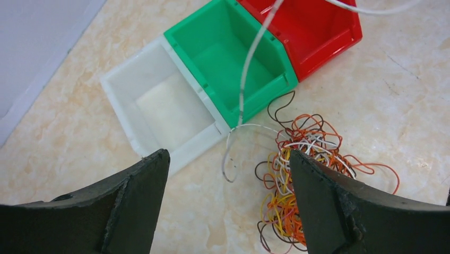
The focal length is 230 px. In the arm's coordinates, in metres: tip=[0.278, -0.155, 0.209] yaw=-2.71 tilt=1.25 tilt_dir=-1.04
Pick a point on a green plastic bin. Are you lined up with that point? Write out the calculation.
Green plastic bin: at (210, 39)
Where the gripper would land, going straight down: (264, 188)
Gap right in the image ≈ -0.078 m
Gap up in the image ≈ 0.251 m
Image right, in the arm's axes = (cos(yaw), sin(yaw)) = (cos(-2.71), sin(-2.71)) = (-0.908, -0.418)
Image up, in the arm's axes = (-sin(yaw), cos(yaw)) = (0.418, -0.908)
Move = gap right * image right + gap up * image up = -0.078 * (-0.908, -0.418) + 0.251 * (0.418, -0.908) = (0.176, -0.195) m
Goal = tip + move = (0.278, -0.155) + (0.176, -0.195) = (0.454, -0.350) m
Distance to move = sqrt(0.176^2 + (-0.195)^2) = 0.263 m
Lined up (within 0.02 m)? 0.263 >= 0.02, so no
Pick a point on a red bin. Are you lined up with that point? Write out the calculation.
Red bin: at (316, 28)
Where the gripper would land, going straight down: (264, 188)
Gap right in the image ≈ 0.101 m
Gap up in the image ≈ 0.256 m
Image right, in the arm's axes = (cos(yaw), sin(yaw)) = (cos(-2.71), sin(-2.71)) = (-0.908, -0.418)
Image up, in the arm's axes = (-sin(yaw), cos(yaw)) = (0.418, -0.908)
Move = gap right * image right + gap up * image up = 0.101 * (-0.908, -0.418) + 0.256 * (0.418, -0.908) = (0.015, -0.275) m
Goal = tip + move = (0.278, -0.155) + (0.015, -0.275) = (0.293, -0.430) m
Distance to move = sqrt(0.015^2 + (-0.275)^2) = 0.275 m
Lined up (within 0.02 m)? 0.275 >= 0.02, so no
